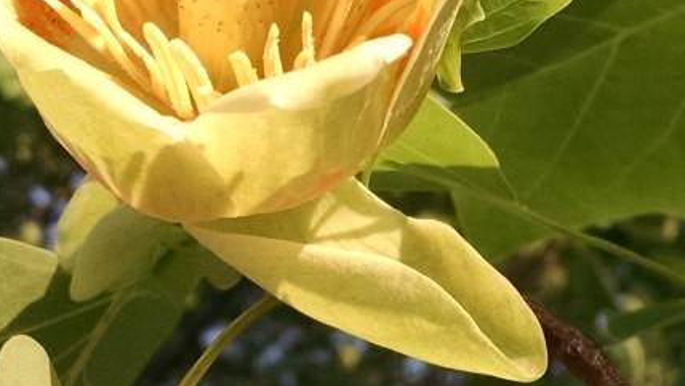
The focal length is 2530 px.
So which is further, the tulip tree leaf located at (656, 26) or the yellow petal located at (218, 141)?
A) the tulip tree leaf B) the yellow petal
A)

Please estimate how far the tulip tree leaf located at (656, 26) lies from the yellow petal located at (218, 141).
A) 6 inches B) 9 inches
A)

